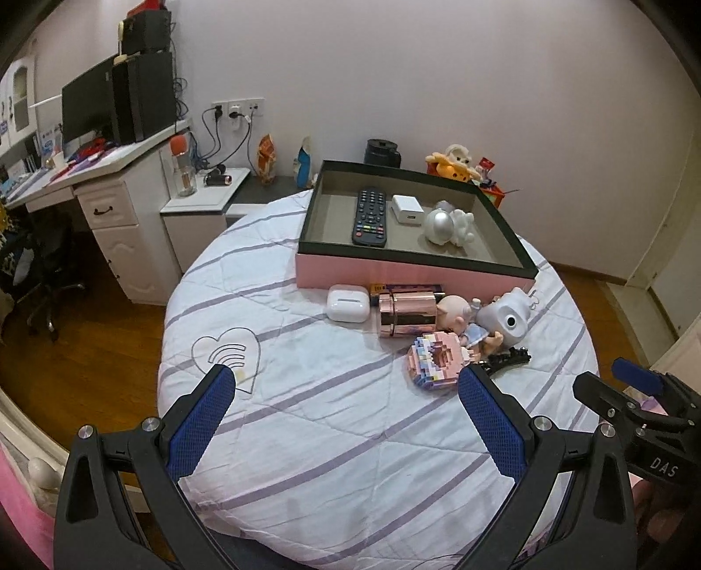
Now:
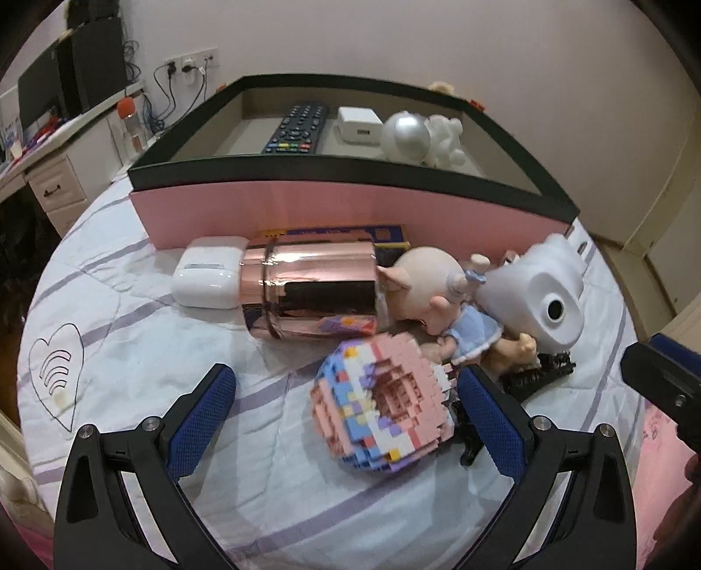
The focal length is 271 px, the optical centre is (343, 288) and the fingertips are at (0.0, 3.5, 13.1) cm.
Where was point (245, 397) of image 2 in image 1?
[373, 363]
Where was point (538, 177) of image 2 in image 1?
[518, 252]
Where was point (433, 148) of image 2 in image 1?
[455, 232]
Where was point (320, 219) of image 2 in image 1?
[402, 280]
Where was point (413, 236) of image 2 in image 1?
[447, 289]
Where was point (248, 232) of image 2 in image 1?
[365, 284]
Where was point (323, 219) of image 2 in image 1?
[403, 280]
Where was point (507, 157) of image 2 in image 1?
[502, 236]
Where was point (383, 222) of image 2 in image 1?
[432, 282]
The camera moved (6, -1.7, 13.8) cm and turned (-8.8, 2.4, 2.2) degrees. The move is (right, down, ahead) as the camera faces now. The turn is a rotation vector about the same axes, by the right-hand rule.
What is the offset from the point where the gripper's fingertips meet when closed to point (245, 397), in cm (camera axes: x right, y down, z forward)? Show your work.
In image 1: (373, 363)
Lens distortion: too large to triangulate
Depth by eye ≈ 10.2 cm
Right of the camera ≈ -4.1 cm
Down from the camera ≈ 4.6 cm
From the fingertips = (right, down, depth) − fingertips = (-4.1, 4.6, 10.2) − (0.0, 3.5, 13.1) = (-4.1, 1.1, -2.9) cm
Between the fingers? maybe
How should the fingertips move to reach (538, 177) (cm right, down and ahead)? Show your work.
In image 1: (518, 252)
Lens distortion: too large to triangulate
Depth by eye ≈ 16.1 cm
Right of the camera ≈ 15.5 cm
Down from the camera ≈ -8.9 cm
From the fingertips = (right, down, depth) − fingertips = (15.5, -8.9, 16.1) − (0.0, 3.5, 13.1) = (15.5, -12.4, 3.0) cm
Between the fingers? no
